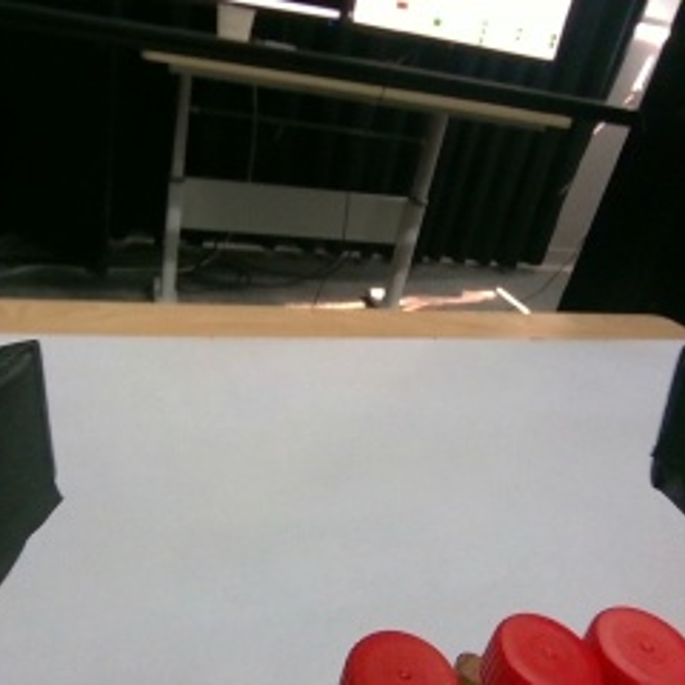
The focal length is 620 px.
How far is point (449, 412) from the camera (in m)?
0.447
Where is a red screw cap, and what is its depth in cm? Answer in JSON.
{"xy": [535, 655], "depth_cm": 11.5}
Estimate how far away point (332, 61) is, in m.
1.135
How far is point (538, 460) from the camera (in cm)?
41.4
